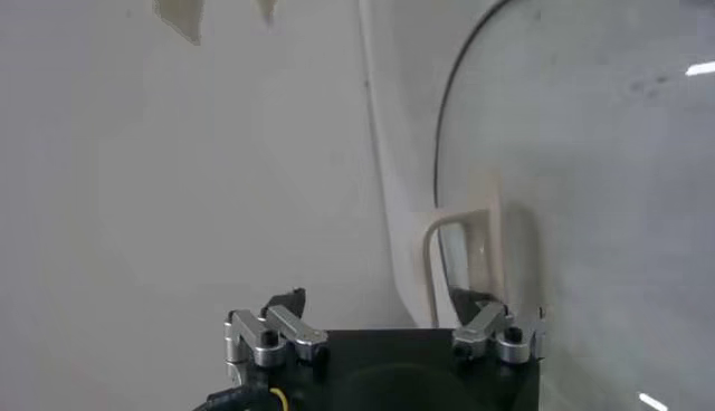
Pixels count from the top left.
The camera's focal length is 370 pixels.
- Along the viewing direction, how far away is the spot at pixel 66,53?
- 49.0 centimetres
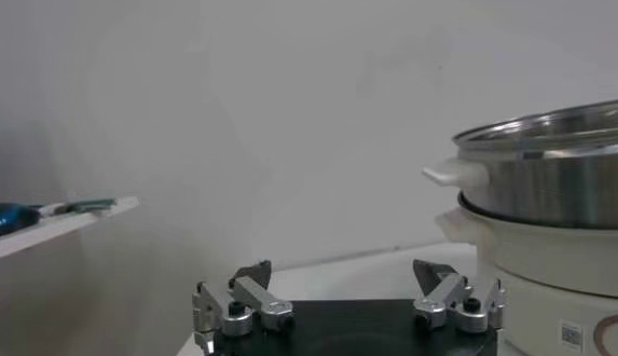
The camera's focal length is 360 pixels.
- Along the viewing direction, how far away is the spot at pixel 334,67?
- 65.1 centimetres
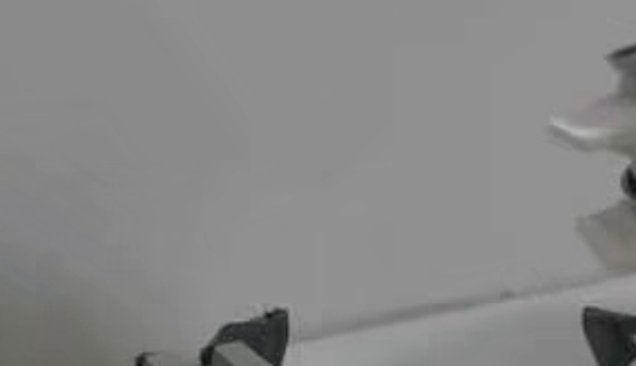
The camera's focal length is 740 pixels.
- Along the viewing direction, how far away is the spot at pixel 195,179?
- 70.9 centimetres
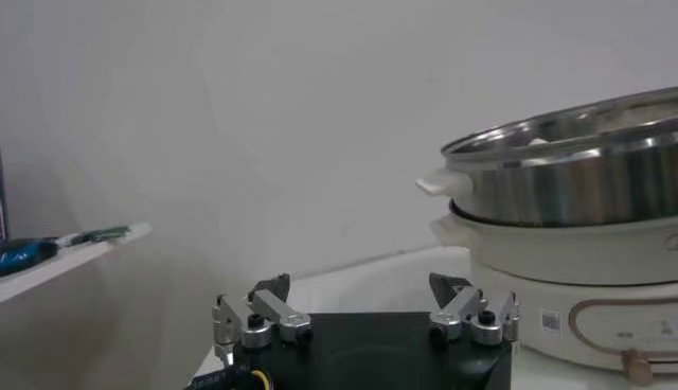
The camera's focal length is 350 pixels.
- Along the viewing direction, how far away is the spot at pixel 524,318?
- 34.1 centimetres
